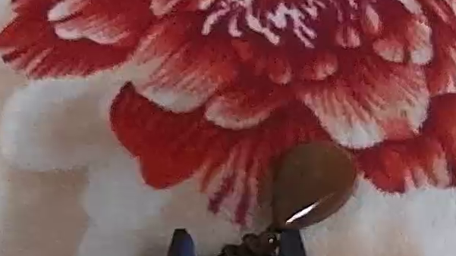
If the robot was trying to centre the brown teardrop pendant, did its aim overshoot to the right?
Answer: no
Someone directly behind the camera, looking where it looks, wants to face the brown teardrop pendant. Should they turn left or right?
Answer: right
